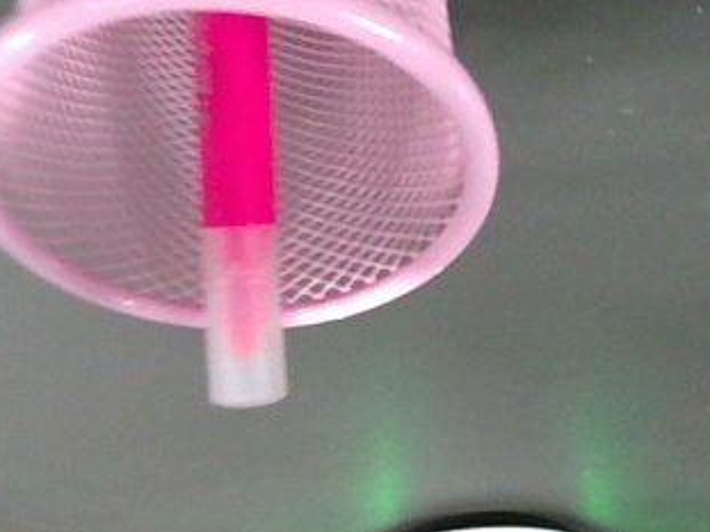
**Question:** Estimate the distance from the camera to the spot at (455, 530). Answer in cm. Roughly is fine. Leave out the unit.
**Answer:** 59

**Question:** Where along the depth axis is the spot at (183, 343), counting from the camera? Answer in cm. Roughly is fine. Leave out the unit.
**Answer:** 39

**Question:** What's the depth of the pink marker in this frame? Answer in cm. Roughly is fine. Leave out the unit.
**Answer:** 17

